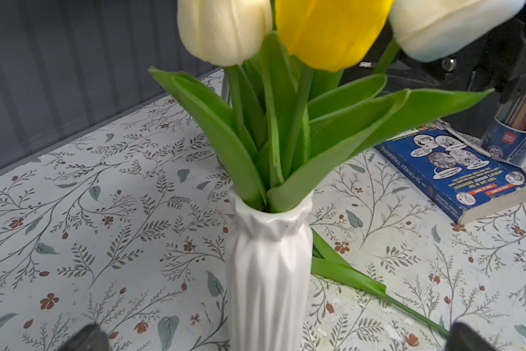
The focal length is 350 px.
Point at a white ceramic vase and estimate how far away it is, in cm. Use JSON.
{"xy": [268, 258], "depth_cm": 20.6}
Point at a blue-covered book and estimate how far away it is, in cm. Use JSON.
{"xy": [473, 183], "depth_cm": 47.7}
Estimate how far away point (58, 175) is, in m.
0.49
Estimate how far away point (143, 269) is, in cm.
37.3
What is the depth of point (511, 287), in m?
0.38
